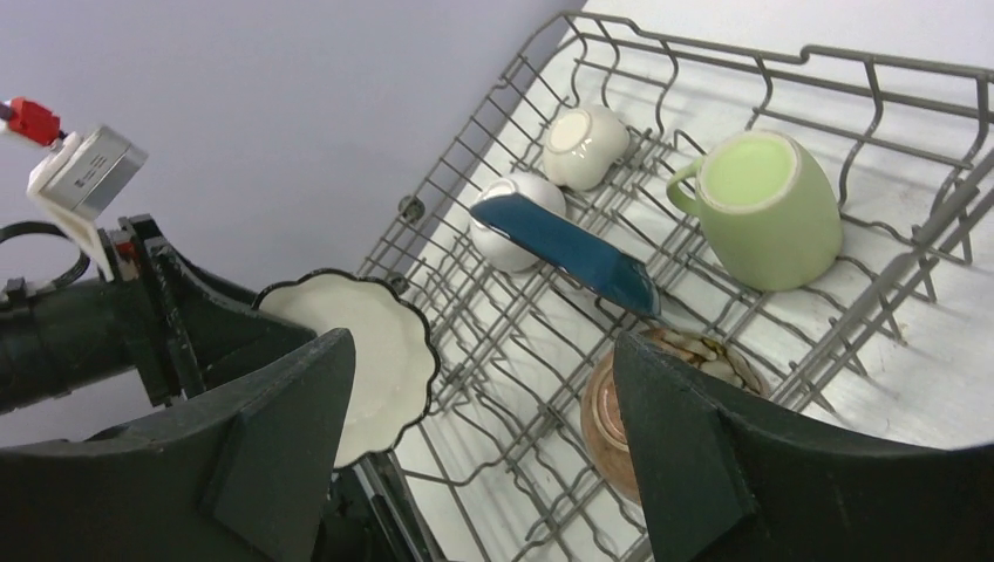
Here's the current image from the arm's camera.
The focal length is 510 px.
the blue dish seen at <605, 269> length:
14 cm
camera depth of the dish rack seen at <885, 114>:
37 cm
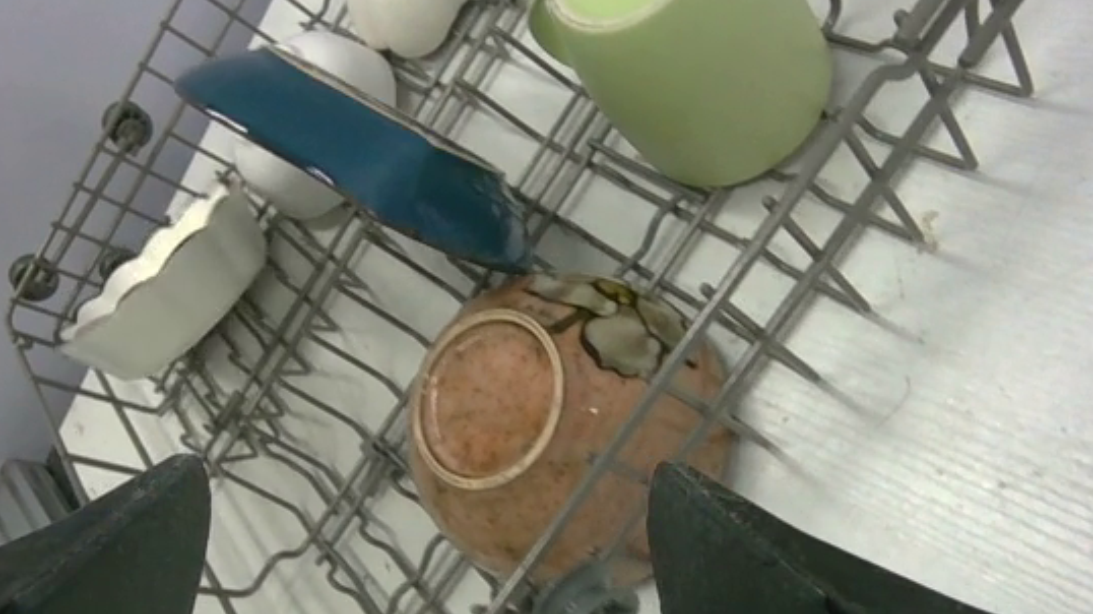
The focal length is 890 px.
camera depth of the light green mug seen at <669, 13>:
27 cm
